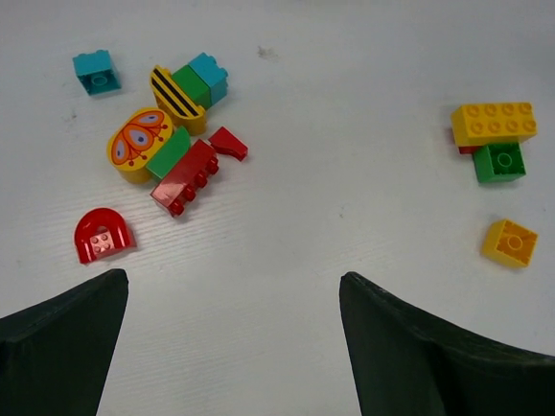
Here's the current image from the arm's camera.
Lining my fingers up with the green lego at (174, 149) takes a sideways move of 0.05 m left.
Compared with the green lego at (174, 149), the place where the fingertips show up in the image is lower.
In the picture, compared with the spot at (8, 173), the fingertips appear lower.
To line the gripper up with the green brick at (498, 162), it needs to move 0.23 m right.
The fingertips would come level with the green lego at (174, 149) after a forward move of 0.17 m.
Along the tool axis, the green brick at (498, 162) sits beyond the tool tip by 0.18 m.
